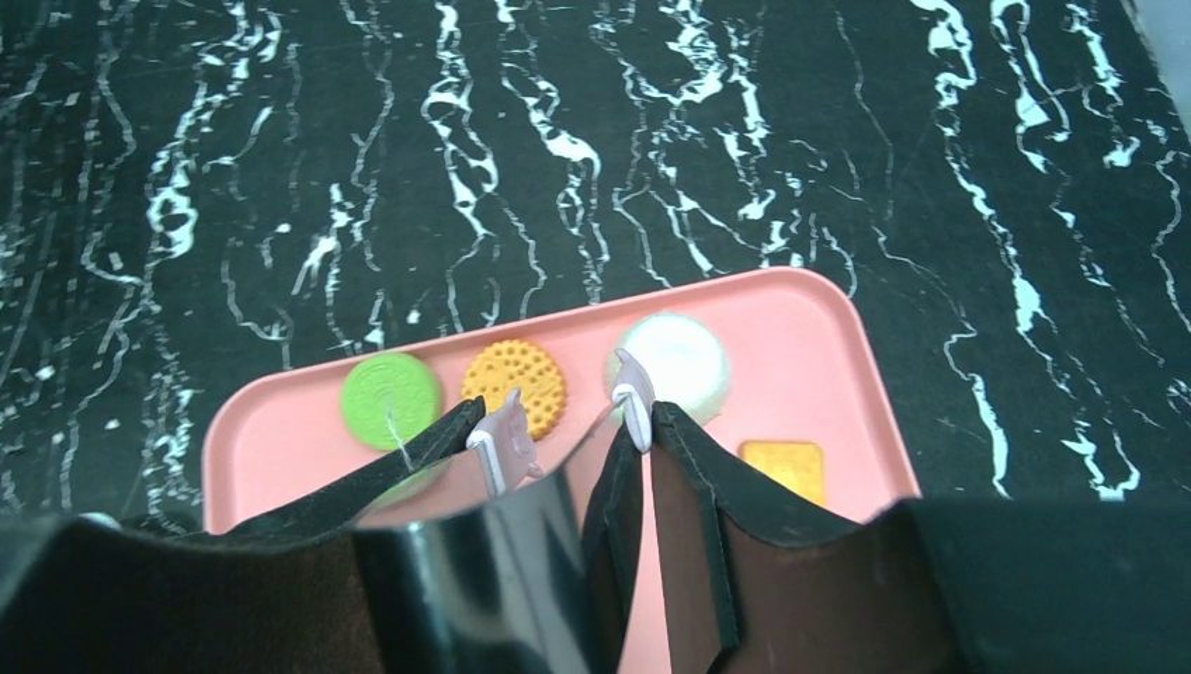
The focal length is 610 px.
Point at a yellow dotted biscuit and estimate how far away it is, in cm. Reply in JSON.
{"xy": [510, 364], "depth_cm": 28.0}
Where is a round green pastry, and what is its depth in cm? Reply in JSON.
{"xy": [391, 396], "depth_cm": 27.7}
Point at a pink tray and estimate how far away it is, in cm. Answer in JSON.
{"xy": [808, 392], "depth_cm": 28.1}
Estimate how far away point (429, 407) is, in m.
0.276
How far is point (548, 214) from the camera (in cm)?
31.6
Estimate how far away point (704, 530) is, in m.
0.075
